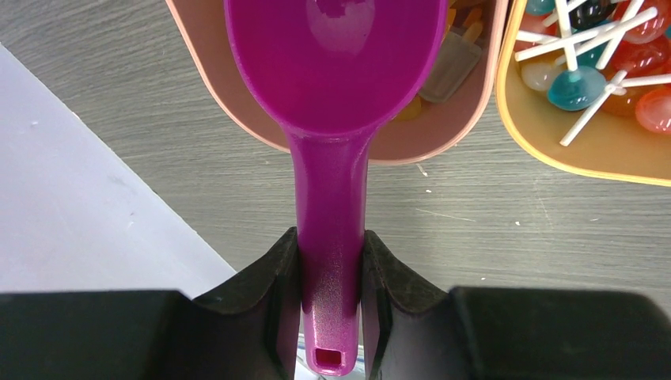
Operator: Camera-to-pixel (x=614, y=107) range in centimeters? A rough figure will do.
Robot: approximately 12 centimeters
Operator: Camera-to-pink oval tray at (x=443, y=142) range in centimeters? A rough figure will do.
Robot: approximately 12 centimeters
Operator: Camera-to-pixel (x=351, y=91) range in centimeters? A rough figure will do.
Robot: approximately 9 centimeters
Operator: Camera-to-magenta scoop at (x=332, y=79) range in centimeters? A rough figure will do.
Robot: approximately 9 centimeters
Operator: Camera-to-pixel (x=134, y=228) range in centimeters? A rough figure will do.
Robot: approximately 38 centimeters
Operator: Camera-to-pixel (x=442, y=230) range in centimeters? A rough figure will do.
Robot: approximately 23 centimeters
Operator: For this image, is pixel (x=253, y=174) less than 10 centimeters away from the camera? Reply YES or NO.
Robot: NO
